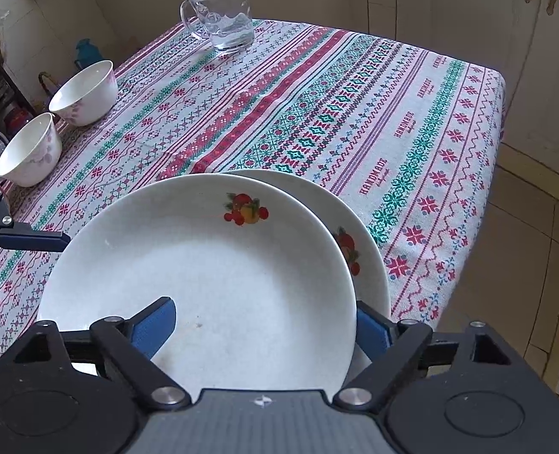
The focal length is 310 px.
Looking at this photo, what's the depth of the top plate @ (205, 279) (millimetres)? 170
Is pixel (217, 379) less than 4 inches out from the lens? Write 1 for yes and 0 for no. 0
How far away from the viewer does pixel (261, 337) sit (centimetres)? 15.0
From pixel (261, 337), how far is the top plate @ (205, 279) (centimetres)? 4.5
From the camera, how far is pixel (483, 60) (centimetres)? 63.8
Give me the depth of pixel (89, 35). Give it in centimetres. 135.9
